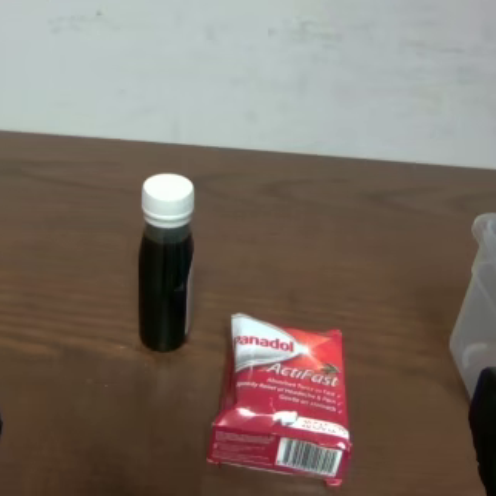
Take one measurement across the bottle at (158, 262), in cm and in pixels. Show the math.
Actual size ≈ 3.1 cm
Endpoints: (139, 262), (191, 262)
Size in the image = 191 - 139 = 52 px
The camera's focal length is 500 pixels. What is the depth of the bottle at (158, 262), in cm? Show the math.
Distance = focal length * actual size / size in the image = 500 * 3.1 / 52 = 29.8 cm
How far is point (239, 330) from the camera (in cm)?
29.7
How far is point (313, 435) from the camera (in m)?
0.246
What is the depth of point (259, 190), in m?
0.525
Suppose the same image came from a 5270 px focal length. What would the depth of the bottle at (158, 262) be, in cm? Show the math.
Distance = focal length * actual size / size in the image = 5270 * 3.1 / 52 = 314.2 cm
